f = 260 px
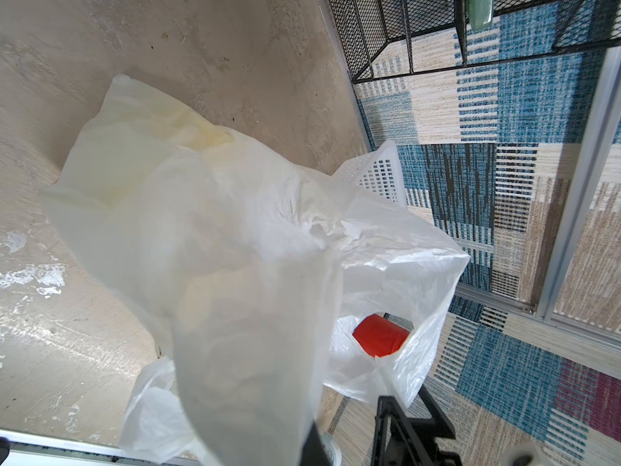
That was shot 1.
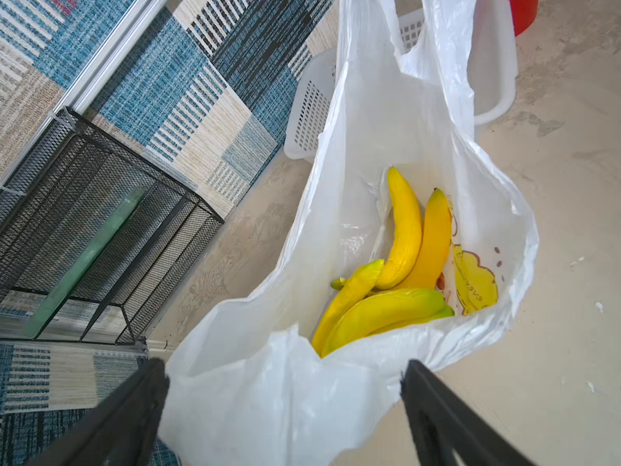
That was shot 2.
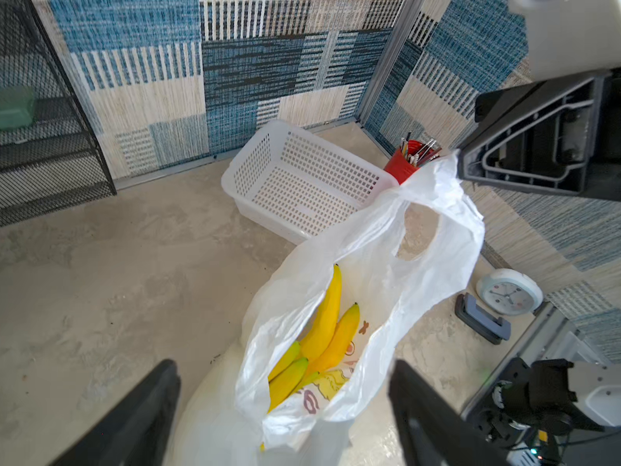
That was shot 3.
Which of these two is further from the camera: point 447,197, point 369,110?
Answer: point 369,110
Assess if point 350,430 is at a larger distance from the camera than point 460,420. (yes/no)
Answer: yes
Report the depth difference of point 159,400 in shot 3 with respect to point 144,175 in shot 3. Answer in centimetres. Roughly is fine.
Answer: around -50 cm
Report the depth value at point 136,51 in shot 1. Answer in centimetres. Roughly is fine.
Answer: around 28 cm
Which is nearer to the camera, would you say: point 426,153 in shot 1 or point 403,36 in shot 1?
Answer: point 403,36 in shot 1
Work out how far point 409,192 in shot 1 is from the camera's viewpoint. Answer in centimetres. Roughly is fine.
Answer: around 78 cm
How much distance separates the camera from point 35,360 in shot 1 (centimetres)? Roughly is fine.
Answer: around 27 cm
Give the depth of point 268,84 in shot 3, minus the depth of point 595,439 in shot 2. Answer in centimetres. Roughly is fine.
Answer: 34 cm
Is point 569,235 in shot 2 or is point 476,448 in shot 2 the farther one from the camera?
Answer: point 569,235 in shot 2
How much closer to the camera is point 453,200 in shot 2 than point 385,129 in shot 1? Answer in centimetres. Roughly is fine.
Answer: 43 cm
